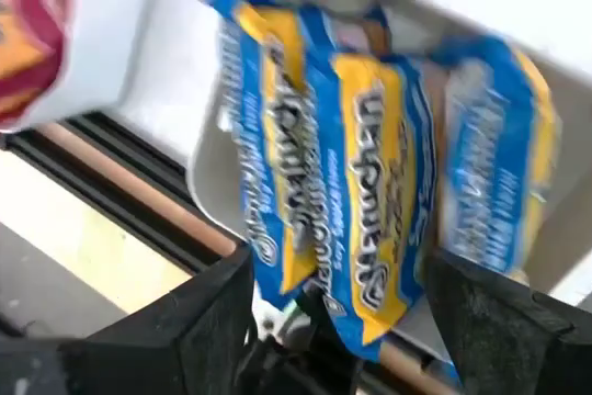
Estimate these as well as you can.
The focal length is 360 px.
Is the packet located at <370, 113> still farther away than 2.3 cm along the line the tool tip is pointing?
Yes

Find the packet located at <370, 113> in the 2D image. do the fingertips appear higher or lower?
Lower

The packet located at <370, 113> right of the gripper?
Yes

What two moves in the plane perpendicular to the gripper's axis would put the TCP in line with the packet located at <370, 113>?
Right 1.0 cm; up 4.1 cm

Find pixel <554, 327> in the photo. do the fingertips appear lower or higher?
Higher

